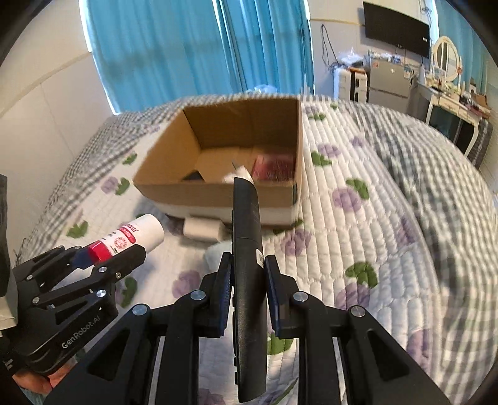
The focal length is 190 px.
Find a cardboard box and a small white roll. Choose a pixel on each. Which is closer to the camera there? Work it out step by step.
Cardboard box: at (204, 138), depth: about 36.8 cm
Small white roll: at (204, 230), depth: about 24.8 cm
Compare the depths: 24.8 < 36.8
Closer: small white roll
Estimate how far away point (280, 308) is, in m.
0.07
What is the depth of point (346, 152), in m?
0.31
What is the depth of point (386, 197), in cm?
21.8
